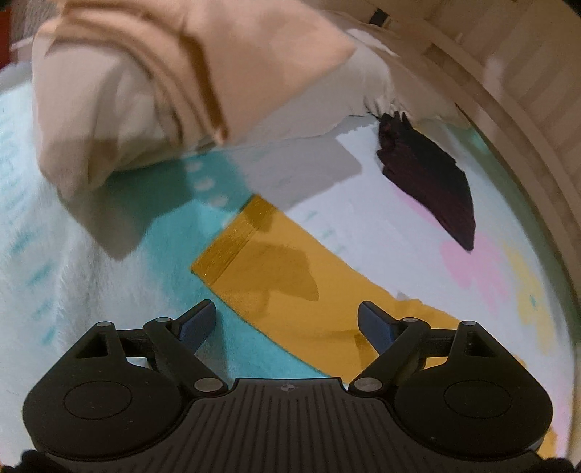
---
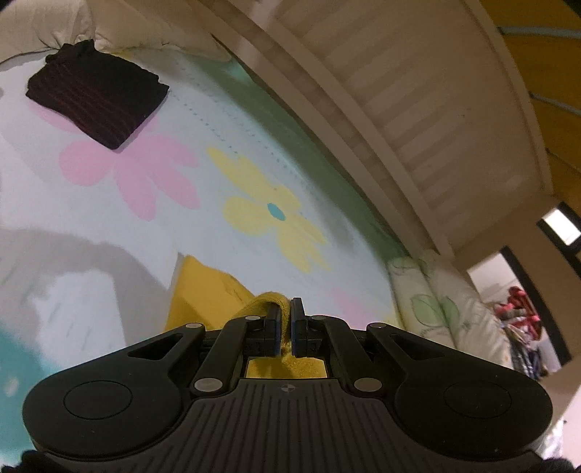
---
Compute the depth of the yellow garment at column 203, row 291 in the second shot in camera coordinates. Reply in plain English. In camera coordinates, the yellow garment at column 203, row 291 in the second shot has a depth of 28.1cm.
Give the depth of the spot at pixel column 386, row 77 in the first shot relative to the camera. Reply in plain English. The spot at pixel column 386, row 77 in the first shot lies at roughly 31.5cm from the camera.
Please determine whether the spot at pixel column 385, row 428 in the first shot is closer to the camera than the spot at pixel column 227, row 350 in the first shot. yes
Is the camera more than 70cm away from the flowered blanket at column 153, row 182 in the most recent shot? no
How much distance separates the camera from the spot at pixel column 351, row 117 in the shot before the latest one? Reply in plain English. The depth at the spot at pixel column 351, row 117 in the shot before the latest one is 34.9cm.
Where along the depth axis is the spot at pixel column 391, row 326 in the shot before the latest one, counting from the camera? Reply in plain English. Measured from the camera, the spot at pixel column 391, row 326 in the shot before the latest one is 10.4cm away.
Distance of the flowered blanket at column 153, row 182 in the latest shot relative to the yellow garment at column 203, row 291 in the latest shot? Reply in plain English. Measured point to point, the yellow garment at column 203, row 291 in the latest shot and the flowered blanket at column 153, row 182 in the latest shot are 15.4cm apart.
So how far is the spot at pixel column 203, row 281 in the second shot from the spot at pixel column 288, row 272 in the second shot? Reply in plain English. Measured in 3D, the distance from the spot at pixel column 203, row 281 in the second shot to the spot at pixel column 288, row 272 in the second shot is 17.8cm.
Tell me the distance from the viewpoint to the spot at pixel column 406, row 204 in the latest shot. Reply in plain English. The distance between the lens and the spot at pixel column 406, row 204 in the latest shot is 110.7cm.
